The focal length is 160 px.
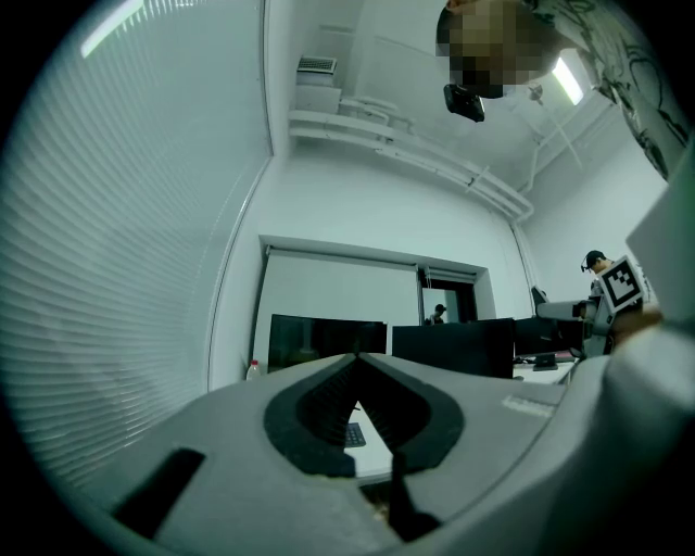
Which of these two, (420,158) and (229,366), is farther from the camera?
(420,158)

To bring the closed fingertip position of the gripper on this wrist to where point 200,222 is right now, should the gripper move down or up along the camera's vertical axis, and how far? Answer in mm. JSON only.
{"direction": "up", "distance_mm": 277}

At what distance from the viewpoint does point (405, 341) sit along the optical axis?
0.734 meters

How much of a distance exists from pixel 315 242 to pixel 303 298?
0.411 m

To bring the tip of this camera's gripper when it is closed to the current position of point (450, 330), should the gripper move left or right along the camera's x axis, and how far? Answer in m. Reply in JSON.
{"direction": "right", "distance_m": 0.428}

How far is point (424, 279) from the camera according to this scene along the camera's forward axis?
150.5cm

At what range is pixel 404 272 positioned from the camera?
1.378m

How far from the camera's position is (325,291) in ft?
3.898

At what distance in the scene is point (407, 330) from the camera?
0.745 m

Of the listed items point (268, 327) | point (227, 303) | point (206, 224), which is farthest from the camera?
point (268, 327)

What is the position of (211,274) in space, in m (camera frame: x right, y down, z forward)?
(-0.658, -0.010, 0.643)

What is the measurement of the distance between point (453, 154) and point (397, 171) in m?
0.622

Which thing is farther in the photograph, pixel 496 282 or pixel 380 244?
pixel 496 282

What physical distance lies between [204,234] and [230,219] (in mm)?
217

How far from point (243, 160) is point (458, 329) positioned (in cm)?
137.7

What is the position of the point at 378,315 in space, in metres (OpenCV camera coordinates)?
(0.216, 0.298, 1.210)

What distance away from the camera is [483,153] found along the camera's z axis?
5.173 ft

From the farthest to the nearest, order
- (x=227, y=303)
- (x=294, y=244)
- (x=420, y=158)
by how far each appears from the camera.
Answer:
1. (x=420, y=158)
2. (x=294, y=244)
3. (x=227, y=303)

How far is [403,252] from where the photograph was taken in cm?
126.0

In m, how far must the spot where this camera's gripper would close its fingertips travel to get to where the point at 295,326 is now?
0.751

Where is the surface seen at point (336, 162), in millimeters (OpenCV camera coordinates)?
(-141, -1171, 1482)

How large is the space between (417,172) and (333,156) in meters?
1.014

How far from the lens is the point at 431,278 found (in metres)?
1.448

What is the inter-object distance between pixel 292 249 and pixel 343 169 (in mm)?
954

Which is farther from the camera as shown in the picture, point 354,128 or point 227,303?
point 354,128

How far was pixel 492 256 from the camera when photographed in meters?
1.523

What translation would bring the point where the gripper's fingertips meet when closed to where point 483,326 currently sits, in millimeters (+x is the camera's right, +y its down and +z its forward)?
(541, 153, 438)
